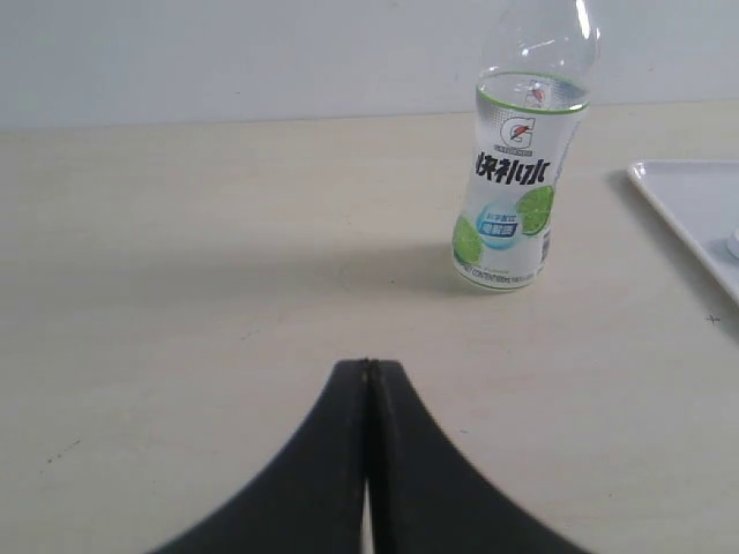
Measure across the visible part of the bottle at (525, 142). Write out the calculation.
Physical size ≈ 5.6 cm
Edge pixels: (476, 133), (565, 150)
Size in the image = sqrt((565 - 476)^2 + (150 - 133)^2) = 91 px
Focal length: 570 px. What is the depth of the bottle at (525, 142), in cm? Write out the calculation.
Depth = focal length * physical size / size in the image = 570 * 5.6 / 91 = 35.1 cm
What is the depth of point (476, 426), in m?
0.32
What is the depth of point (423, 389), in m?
0.34
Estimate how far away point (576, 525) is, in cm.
27.2
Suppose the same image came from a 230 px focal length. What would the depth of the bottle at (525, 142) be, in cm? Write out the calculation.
Depth = focal length * physical size / size in the image = 230 * 5.6 / 91 = 14.2 cm
